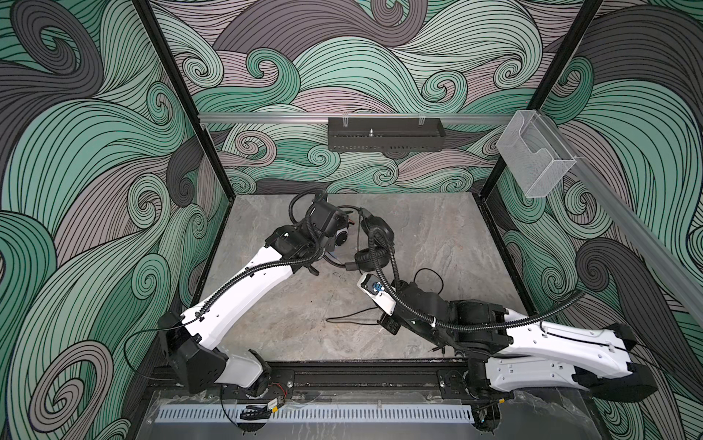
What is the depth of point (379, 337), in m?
0.837
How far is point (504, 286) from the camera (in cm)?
95.9
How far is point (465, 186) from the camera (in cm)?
127.4
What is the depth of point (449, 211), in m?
1.206
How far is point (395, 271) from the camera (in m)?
0.539
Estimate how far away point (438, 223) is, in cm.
115.6
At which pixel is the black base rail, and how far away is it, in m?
(366, 375), 0.769 m
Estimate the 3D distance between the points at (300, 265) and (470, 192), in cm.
105.3
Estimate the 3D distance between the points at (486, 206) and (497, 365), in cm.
83.8
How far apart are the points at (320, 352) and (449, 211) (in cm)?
80.5
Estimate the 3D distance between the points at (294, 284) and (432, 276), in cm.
50.0
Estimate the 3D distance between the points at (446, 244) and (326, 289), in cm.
51.4
